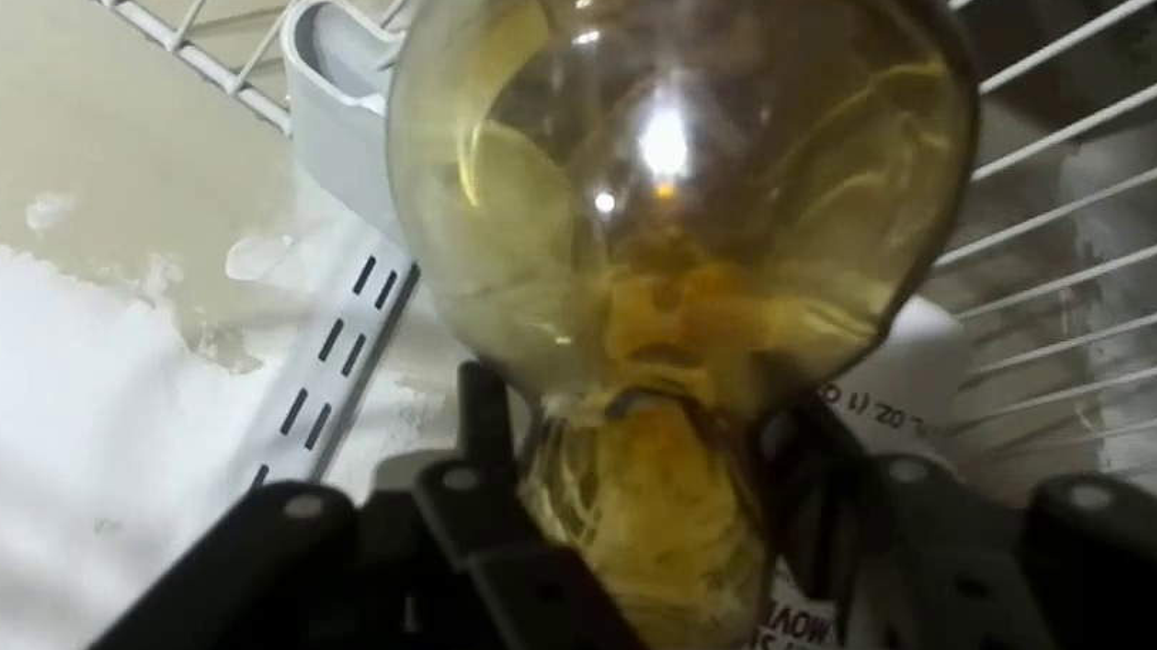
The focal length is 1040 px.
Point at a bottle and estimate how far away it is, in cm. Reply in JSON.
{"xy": [683, 107], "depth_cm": 13.1}
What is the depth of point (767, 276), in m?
0.14
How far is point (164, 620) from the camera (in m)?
0.10
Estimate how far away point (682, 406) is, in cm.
13.8
